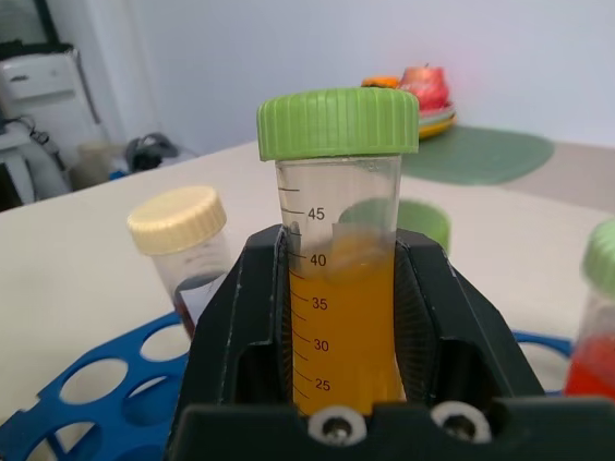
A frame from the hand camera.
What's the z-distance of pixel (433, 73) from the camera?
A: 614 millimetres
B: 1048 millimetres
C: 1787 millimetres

A

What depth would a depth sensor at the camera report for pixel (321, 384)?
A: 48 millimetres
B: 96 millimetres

B

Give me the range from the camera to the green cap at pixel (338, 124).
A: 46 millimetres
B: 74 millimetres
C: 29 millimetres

B

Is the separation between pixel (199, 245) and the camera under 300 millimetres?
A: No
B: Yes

B

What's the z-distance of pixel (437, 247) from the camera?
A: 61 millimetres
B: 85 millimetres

B

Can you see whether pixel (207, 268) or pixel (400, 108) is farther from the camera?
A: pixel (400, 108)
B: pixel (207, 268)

B

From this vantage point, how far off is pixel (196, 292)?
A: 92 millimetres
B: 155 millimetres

B

